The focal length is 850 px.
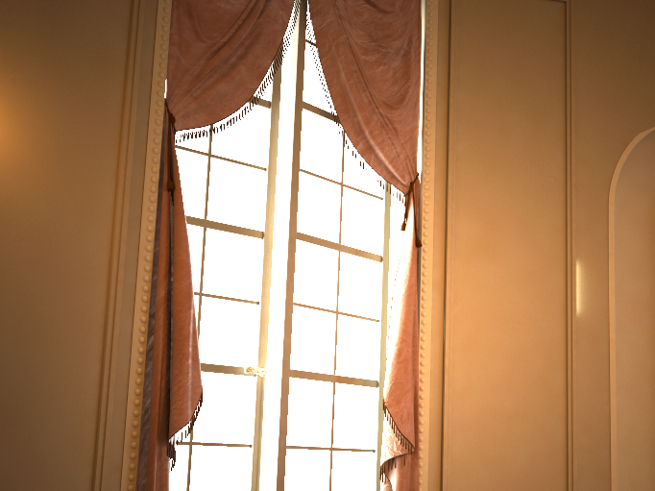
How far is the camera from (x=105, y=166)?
3.23 metres

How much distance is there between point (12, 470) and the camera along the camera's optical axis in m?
2.77

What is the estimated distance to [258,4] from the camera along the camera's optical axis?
3.79m

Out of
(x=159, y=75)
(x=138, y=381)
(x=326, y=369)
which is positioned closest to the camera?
(x=138, y=381)

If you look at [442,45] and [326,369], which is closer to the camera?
[326,369]

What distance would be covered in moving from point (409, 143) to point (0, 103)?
6.31ft

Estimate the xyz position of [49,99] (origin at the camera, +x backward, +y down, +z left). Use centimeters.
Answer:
(-309, -50, 96)

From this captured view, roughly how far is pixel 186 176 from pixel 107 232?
65 cm

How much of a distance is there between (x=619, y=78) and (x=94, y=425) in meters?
3.19

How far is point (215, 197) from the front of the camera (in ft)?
12.5

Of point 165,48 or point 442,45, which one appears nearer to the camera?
point 165,48

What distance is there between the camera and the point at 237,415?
3.66 meters

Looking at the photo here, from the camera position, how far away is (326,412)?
12.6 feet

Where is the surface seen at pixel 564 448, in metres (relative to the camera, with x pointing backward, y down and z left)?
(-4.00, 0.98, -1.15)

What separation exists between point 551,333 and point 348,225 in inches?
44.9

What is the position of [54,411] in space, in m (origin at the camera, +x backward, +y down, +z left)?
(-2.92, 0.56, 0.92)

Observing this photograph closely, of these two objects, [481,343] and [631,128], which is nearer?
[481,343]

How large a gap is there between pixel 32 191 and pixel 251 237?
43.7 inches

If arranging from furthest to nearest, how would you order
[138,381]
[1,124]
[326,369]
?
[326,369] > [138,381] > [1,124]

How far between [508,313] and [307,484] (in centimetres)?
129

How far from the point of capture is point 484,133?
431cm

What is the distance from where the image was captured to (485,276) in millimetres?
4129

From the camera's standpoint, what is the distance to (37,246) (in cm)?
297
